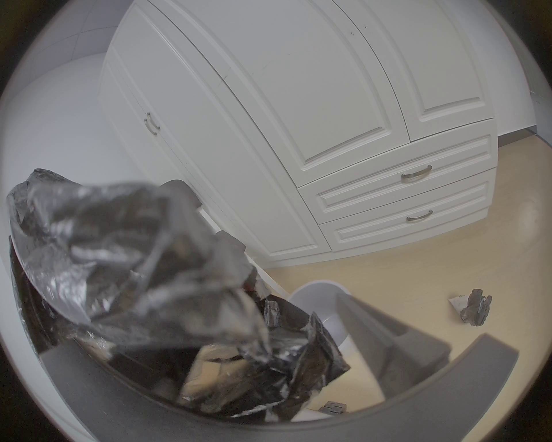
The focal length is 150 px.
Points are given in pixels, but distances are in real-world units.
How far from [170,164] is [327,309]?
3.111ft

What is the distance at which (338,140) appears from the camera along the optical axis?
0.383 meters

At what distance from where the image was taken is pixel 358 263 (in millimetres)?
634

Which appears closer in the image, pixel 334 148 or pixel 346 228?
pixel 334 148

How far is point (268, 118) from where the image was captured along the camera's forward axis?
1.298 ft

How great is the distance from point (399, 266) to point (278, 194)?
58.8cm

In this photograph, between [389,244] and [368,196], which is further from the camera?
[389,244]

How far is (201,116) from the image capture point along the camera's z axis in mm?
435

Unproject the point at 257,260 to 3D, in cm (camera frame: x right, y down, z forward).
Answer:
(-11.8, 25.8, 95.0)

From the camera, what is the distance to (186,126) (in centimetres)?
47.0

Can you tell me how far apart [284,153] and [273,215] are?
0.899ft

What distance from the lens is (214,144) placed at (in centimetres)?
49.8

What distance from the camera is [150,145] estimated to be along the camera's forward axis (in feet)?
1.875

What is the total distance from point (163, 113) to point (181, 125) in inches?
4.77

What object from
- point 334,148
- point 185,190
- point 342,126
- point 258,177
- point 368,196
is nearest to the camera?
point 342,126

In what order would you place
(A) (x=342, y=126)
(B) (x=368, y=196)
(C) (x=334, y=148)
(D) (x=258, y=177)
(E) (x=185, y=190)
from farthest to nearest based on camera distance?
(E) (x=185, y=190) → (D) (x=258, y=177) → (B) (x=368, y=196) → (C) (x=334, y=148) → (A) (x=342, y=126)

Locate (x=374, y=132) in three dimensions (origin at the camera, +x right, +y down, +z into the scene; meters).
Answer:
(0.279, -0.249, 0.332)

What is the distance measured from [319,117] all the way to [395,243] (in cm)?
59.7

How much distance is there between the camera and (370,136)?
0.344m

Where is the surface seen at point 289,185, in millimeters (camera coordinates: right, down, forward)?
(51, -130, 529)

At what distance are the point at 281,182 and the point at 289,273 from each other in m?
0.554

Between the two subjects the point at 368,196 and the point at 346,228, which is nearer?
the point at 368,196

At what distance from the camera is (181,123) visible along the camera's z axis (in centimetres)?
46.3
